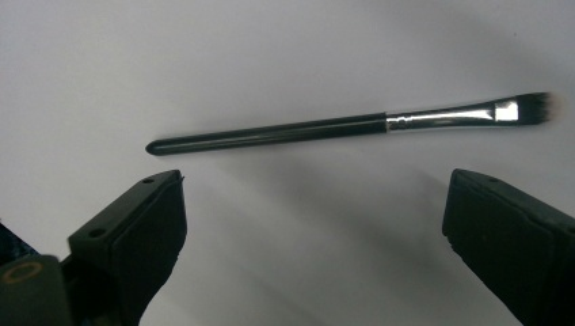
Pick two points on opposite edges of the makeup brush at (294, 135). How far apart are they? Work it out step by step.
True size ≈ 15.9 cm
Endpoints: (147, 152), (553, 106)
Size in pixels = √((553 − 147)² + (152 − 106)²) = 409 px
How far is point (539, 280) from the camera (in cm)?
5.8
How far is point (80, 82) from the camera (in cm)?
14.1
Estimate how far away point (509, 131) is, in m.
0.102
